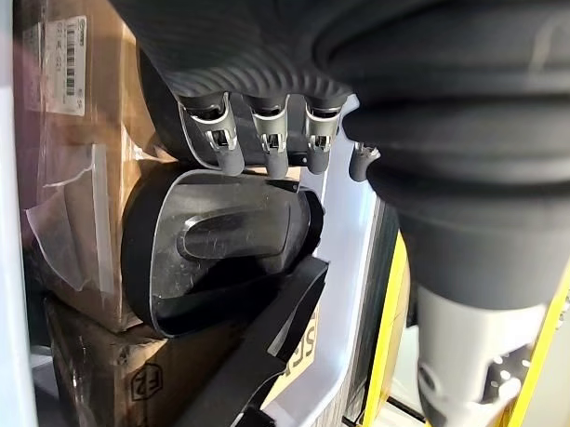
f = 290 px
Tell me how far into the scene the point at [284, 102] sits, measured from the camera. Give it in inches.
I'd say 5.3 in.
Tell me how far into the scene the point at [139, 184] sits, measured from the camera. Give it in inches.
I'd say 9.2 in.
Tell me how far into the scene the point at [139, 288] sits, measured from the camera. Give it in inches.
I'd say 9.2 in.
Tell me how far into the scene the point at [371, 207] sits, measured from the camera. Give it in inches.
I'd say 17.1 in.
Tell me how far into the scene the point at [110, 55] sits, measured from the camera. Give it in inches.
I'd say 8.6 in.
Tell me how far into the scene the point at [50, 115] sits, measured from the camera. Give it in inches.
I'd say 10.6 in.
